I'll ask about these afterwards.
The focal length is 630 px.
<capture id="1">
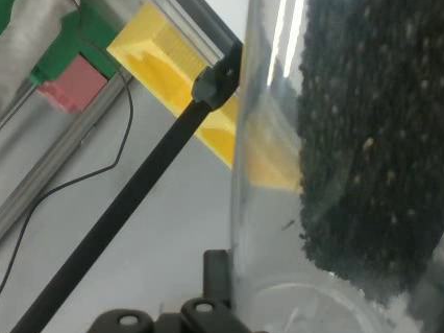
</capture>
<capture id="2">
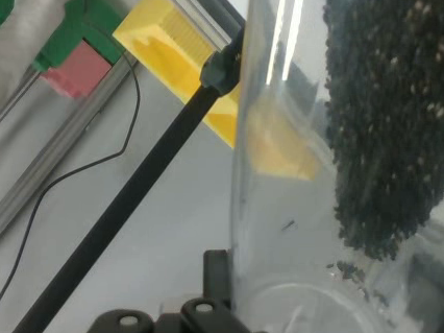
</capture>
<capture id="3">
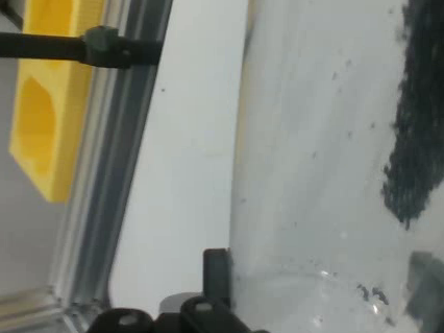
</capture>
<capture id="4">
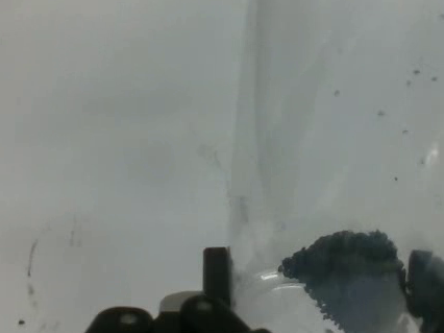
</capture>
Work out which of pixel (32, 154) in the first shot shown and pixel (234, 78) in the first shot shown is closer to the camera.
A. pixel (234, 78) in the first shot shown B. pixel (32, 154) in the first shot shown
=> A. pixel (234, 78) in the first shot shown
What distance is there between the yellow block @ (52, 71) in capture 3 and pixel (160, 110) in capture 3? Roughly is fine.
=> 1 foot
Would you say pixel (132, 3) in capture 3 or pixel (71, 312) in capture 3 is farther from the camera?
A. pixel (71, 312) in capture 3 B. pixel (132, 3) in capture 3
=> A. pixel (71, 312) in capture 3
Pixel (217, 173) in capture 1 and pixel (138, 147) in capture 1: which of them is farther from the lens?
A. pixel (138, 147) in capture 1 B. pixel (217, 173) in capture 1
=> A. pixel (138, 147) in capture 1
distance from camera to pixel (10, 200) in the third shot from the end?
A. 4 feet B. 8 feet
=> B. 8 feet
